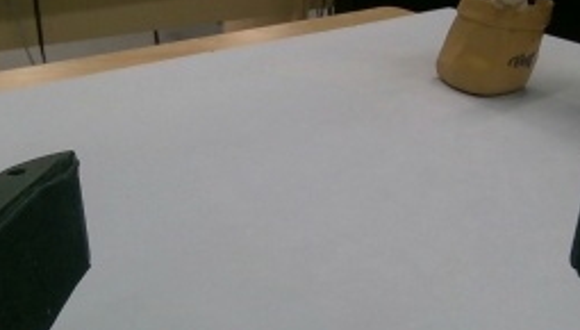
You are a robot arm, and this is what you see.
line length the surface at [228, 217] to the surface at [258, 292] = 2.2in
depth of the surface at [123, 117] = 13.8in
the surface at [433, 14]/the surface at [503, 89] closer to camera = The surface at [503, 89]
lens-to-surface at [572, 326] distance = 8.5in
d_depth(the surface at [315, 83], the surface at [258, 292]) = 8.4in
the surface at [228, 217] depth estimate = 10.3in
